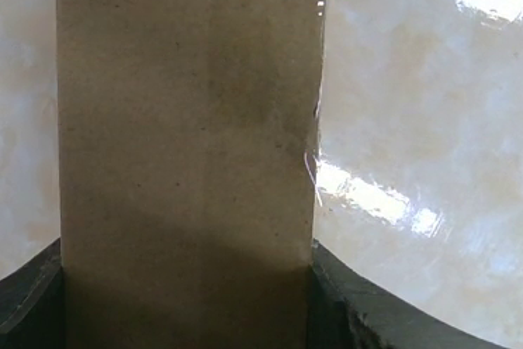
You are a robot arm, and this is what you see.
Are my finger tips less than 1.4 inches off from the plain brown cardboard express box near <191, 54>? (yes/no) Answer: no
